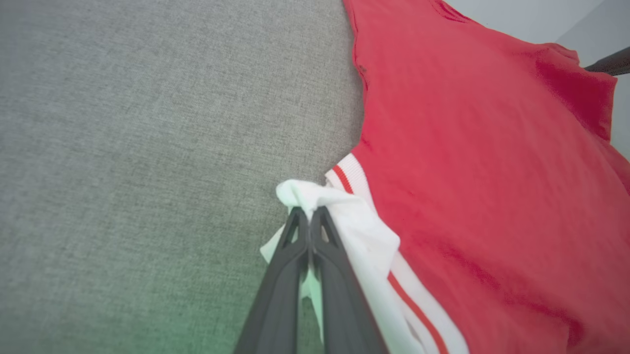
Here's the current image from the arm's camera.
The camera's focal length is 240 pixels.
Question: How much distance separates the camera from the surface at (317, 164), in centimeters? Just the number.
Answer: 13.1

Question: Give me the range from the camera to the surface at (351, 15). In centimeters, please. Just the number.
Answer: 19.0

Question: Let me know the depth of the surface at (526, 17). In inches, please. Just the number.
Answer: 18.5

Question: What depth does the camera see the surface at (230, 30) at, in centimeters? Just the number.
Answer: 15.6

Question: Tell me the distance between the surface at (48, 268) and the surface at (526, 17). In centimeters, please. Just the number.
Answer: 75.4

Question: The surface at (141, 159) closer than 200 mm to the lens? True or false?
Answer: true

